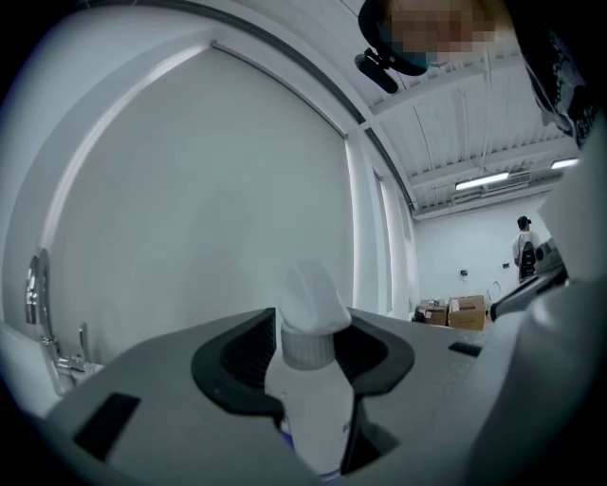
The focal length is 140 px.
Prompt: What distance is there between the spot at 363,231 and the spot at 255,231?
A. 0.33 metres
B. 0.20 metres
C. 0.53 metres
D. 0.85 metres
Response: D. 0.85 metres

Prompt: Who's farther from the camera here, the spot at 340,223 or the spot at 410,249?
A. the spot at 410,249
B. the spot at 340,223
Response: A. the spot at 410,249

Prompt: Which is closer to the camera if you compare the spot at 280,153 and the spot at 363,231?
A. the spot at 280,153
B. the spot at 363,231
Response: A. the spot at 280,153

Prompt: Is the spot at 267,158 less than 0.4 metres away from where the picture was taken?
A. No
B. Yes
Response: A. No

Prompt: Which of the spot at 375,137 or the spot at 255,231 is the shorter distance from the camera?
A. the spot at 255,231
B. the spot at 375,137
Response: A. the spot at 255,231

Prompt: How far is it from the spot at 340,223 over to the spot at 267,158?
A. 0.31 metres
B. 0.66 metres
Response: B. 0.66 metres

